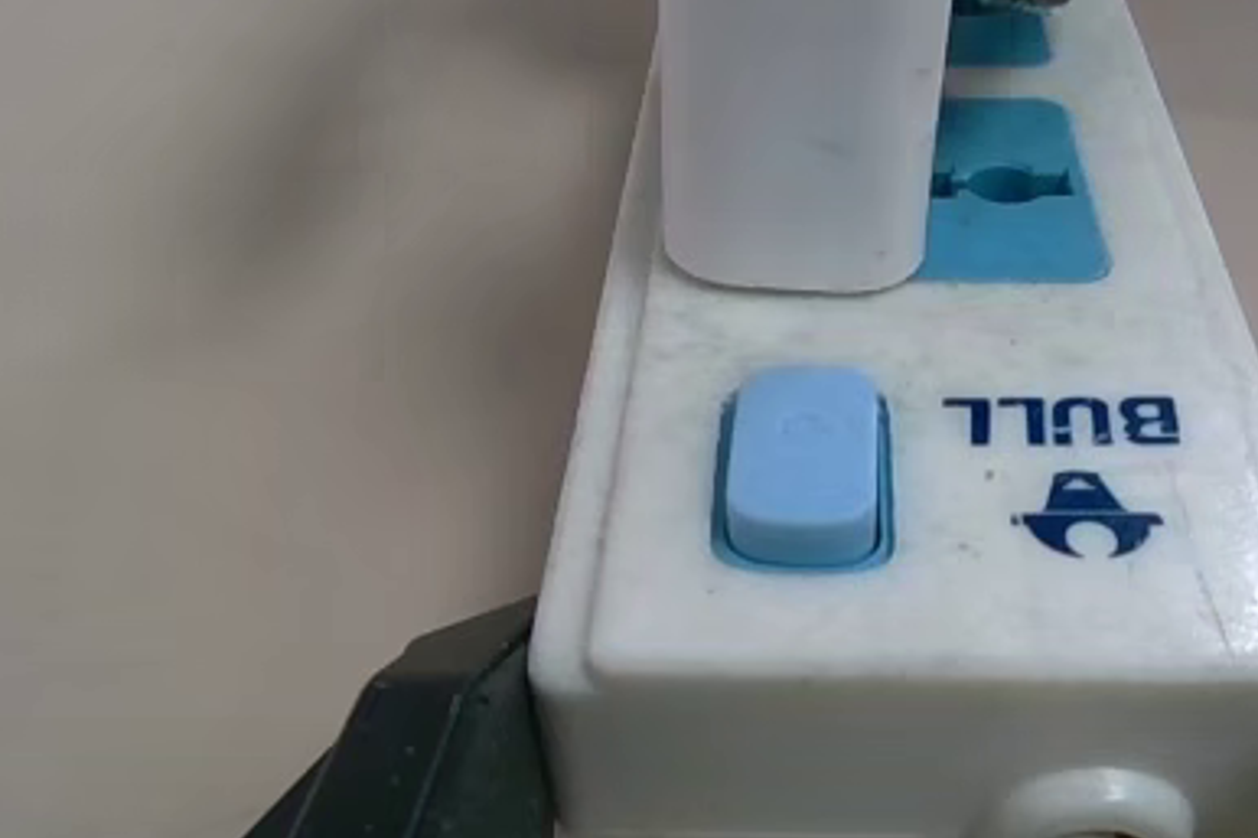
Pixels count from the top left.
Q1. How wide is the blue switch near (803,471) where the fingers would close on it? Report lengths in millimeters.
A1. Around 12 mm.

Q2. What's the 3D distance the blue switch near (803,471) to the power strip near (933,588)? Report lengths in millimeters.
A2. Around 12 mm.

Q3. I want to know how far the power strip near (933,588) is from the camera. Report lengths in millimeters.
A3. Around 89 mm.

